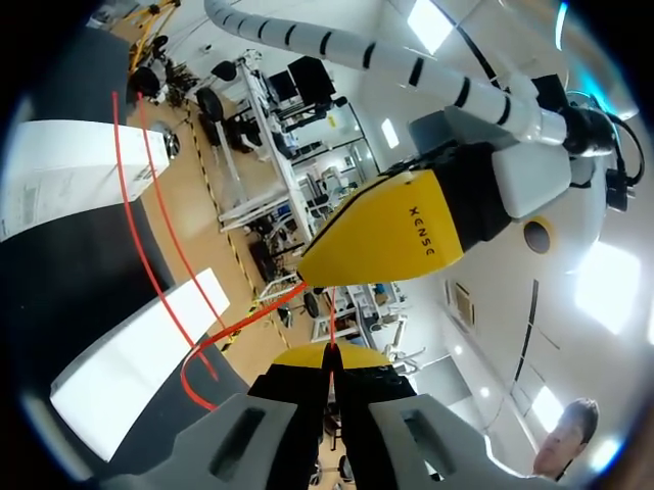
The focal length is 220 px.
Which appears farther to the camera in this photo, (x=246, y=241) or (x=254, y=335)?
(x=246, y=241)

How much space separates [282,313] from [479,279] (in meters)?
2.77

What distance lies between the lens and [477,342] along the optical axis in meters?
3.01

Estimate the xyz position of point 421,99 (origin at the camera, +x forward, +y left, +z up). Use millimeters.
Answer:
(2250, -1226, 2071)

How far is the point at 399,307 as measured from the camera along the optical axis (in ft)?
15.07

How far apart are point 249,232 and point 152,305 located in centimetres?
228.4

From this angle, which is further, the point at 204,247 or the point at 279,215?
the point at 279,215

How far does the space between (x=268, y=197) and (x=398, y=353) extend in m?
2.44

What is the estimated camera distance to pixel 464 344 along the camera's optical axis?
11.602ft

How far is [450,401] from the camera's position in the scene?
140.38 inches

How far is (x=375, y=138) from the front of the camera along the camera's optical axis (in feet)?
16.41

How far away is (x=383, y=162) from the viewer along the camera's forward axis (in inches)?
204.55

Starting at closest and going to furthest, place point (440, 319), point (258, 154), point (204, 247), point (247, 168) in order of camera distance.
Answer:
point (204, 247) < point (247, 168) < point (258, 154) < point (440, 319)

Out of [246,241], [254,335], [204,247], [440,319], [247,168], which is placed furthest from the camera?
[440,319]

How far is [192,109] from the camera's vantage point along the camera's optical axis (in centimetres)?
159.3

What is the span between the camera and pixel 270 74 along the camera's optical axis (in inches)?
96.15

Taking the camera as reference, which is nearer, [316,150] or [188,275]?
[188,275]

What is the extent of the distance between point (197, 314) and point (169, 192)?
149.0cm

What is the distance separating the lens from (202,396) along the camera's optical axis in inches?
9.50

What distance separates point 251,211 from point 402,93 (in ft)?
9.72

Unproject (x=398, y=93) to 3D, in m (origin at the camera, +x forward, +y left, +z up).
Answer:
(2.759, -1.085, 2.592)

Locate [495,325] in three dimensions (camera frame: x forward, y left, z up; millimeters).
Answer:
(2365, -2395, -1110)

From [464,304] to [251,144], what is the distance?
4.40m
